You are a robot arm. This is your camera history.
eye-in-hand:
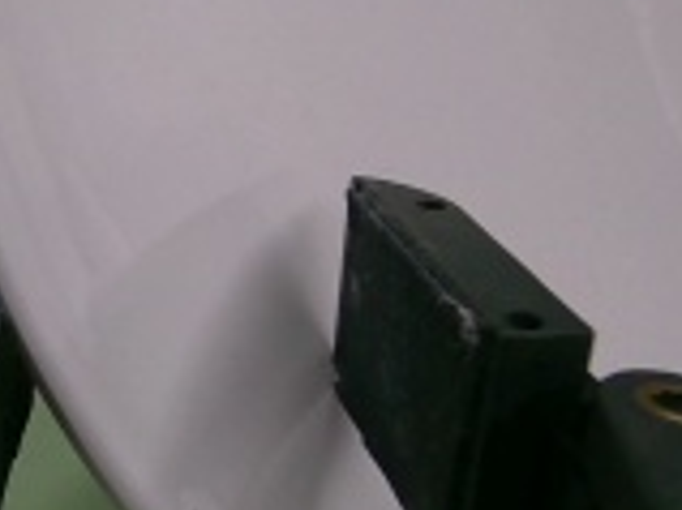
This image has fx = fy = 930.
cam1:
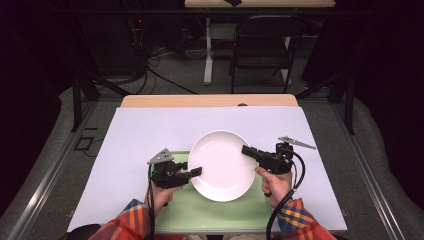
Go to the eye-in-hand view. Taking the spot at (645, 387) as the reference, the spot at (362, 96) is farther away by 56 mm.
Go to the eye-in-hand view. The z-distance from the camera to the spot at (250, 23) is 122 mm.
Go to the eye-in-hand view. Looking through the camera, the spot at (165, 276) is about 99 mm away.
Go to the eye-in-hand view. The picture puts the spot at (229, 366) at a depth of 102 mm.
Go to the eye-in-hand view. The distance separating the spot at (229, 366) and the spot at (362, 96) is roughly 52 mm.
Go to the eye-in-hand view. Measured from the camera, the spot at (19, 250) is 83 mm away.
